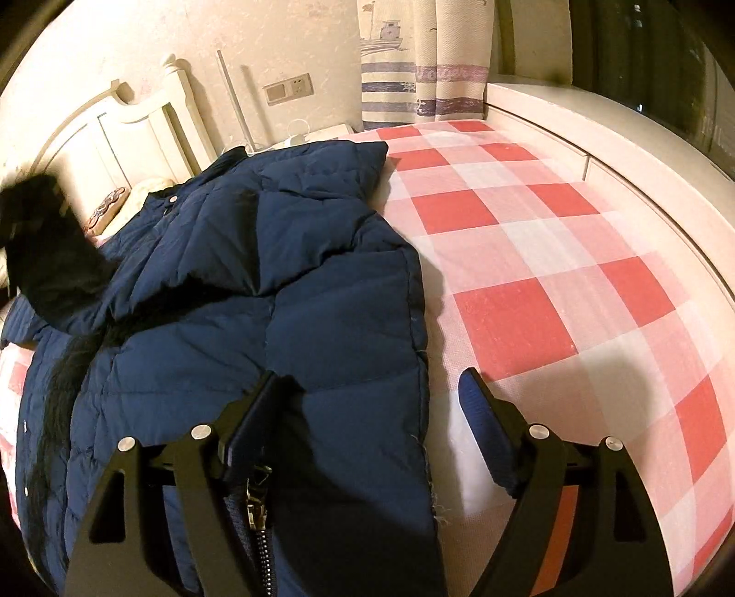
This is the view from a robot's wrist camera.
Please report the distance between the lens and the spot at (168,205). In camera coordinates, the spot at (168,205) has a depth of 31 cm.
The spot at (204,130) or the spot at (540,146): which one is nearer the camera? Comparing how far the spot at (204,130) and the spot at (540,146) are from the camera, the nearer is the spot at (540,146).
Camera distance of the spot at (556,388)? The spot at (556,388) is at a depth of 10 cm.
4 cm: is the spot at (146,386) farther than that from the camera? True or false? True
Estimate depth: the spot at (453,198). Along the camera's viewing axis, the spot at (453,198) is 21 cm out.
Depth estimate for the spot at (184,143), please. From the look of it, the spot at (184,143) is 80 cm from the camera.
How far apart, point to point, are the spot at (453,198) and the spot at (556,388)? The spot at (453,198) and the spot at (556,388) sit about 16 cm from each other.
